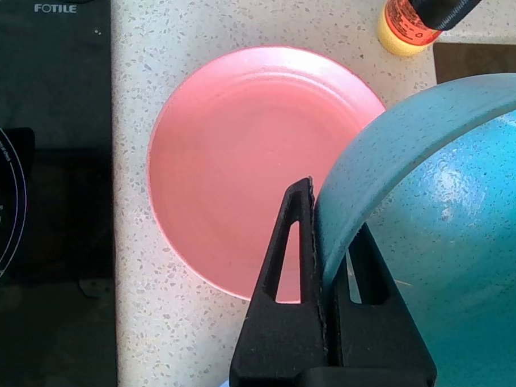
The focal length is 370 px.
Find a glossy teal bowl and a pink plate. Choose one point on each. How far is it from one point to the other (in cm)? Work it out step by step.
Glossy teal bowl: pixel (488, 175), depth ≈ 15.0 cm
Pink plate: pixel (261, 120), depth ≈ 31.4 cm
Difference in the image plane ≈ 11.9 cm
Depth difference = 31.4 - 15.0 = 16.4 cm
Straight-line distance = √(difference in the image plane² + depth difference²) = √(11.9² + 16.4²) = 20.3 cm
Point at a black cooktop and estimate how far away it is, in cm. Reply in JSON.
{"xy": [14, 245], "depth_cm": 27.4}
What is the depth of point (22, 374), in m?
0.27
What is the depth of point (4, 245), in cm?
27.3
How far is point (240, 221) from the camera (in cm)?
29.7
